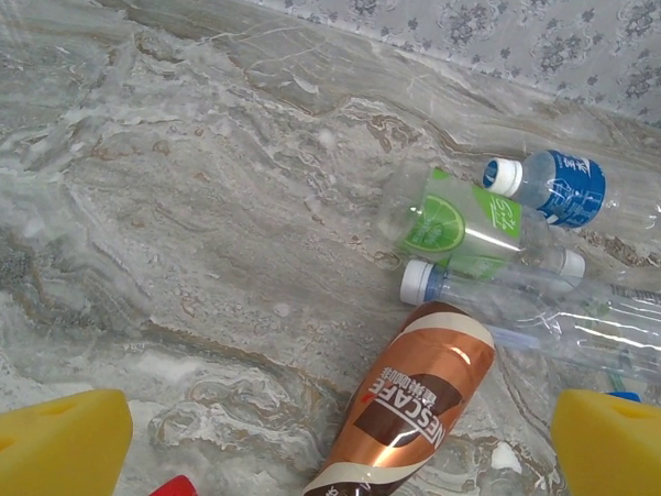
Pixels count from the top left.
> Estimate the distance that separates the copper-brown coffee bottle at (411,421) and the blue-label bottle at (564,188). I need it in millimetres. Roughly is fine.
238 millimetres.
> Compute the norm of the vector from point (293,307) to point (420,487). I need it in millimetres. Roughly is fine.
140 millimetres.
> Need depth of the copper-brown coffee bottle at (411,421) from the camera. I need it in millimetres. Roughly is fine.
224 millimetres.
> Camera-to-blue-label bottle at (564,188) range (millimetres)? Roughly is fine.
347 millimetres.
